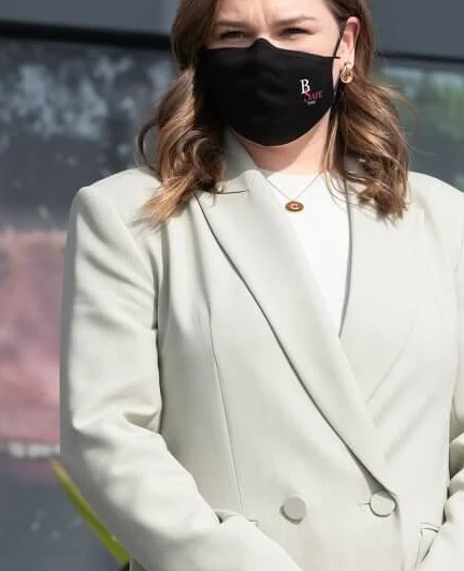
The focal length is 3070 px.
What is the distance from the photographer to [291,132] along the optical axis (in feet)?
16.2

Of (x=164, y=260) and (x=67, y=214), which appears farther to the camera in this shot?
(x=67, y=214)

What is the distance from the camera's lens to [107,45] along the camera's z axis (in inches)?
401

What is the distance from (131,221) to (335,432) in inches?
19.9

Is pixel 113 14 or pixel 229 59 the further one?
pixel 113 14

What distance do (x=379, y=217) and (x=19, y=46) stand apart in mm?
5284

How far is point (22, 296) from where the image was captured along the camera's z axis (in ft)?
32.5

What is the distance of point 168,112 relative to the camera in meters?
4.97

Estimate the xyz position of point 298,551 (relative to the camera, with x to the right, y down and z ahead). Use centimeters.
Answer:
(10, 39, 445)

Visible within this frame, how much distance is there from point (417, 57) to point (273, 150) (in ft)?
17.6

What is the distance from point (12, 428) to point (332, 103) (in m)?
4.91

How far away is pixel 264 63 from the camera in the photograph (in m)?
4.76

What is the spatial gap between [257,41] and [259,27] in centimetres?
4

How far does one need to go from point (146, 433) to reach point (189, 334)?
168 millimetres

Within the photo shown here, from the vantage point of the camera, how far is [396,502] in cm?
450

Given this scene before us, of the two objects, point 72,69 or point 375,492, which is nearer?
point 375,492

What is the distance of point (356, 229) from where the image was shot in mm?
4830

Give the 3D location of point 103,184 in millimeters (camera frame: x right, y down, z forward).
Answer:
(-202, -160, 4829)

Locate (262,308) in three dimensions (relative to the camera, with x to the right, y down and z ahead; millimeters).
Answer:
(46, 34, 4573)

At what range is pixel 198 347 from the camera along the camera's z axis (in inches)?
179

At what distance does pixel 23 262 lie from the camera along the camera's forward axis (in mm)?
9936
